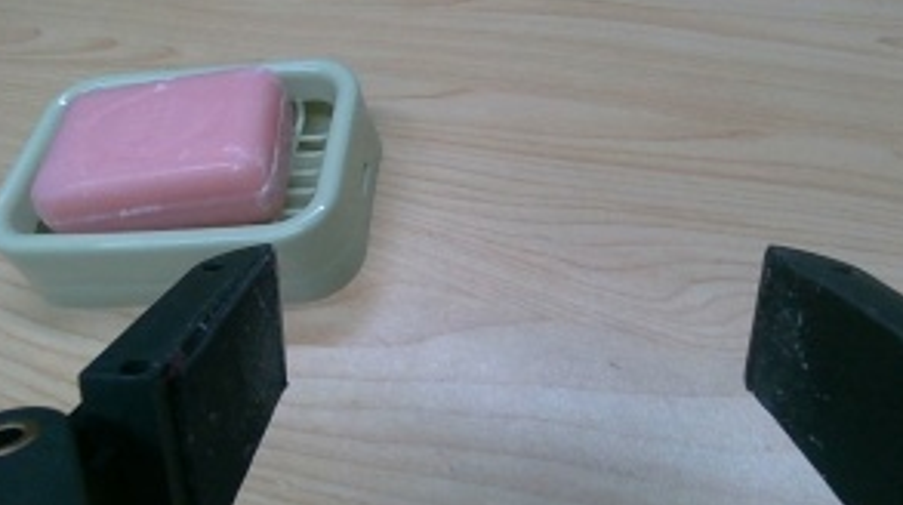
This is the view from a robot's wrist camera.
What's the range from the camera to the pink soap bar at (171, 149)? 208 mm.
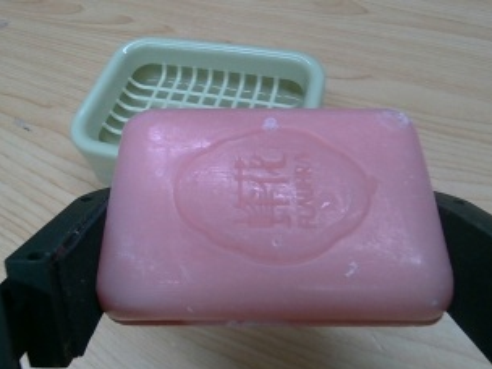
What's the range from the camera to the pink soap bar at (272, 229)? 72 mm.
